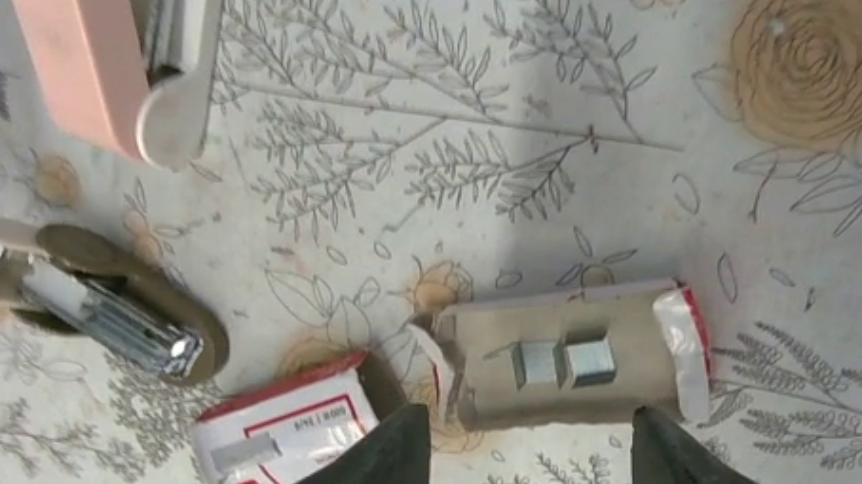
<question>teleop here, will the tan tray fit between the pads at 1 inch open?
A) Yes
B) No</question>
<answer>B</answer>
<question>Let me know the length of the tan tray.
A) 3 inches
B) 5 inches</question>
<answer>A</answer>
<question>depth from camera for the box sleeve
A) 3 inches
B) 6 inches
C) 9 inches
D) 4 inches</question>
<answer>C</answer>
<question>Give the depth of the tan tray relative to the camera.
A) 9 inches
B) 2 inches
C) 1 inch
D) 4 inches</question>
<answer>A</answer>
